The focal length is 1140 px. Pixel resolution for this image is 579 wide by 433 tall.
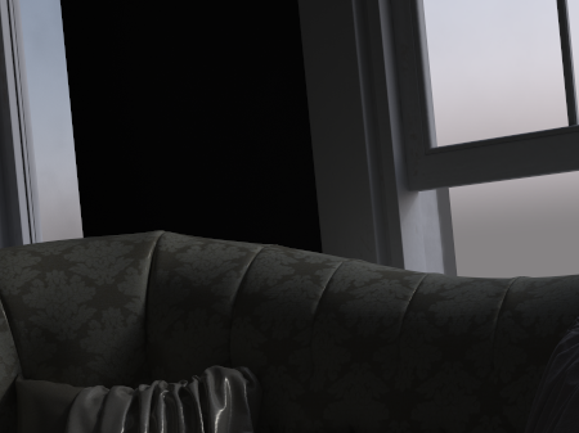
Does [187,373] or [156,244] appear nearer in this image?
[187,373]

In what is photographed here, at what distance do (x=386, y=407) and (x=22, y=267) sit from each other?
896 millimetres

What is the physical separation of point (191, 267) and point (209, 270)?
0.05 m

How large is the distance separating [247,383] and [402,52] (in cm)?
104

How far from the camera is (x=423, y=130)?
2.90 m

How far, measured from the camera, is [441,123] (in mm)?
2893

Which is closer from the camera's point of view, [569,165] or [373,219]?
[569,165]

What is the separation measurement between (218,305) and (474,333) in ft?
2.00

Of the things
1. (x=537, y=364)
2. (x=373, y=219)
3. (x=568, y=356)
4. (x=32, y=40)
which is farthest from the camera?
(x=32, y=40)

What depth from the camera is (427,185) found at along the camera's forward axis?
289 centimetres

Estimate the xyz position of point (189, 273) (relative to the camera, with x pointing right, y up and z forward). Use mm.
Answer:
(-221, -126, 2551)

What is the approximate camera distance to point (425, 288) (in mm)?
2307

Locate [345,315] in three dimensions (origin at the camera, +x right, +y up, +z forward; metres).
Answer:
(0.11, -0.20, 2.33)

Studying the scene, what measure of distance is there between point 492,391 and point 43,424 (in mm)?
895

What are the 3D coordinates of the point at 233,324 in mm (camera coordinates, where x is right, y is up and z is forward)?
(-119, -232, 2453)

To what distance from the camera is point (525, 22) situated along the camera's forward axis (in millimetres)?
2727

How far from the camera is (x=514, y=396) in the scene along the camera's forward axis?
6.63 feet

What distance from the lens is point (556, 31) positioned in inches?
105

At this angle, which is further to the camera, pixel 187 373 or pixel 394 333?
pixel 187 373

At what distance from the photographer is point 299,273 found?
2477mm

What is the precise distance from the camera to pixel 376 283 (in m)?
2.38

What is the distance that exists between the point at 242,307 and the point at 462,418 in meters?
0.59

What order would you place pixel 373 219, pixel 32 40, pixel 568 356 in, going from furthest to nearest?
1. pixel 32 40
2. pixel 373 219
3. pixel 568 356
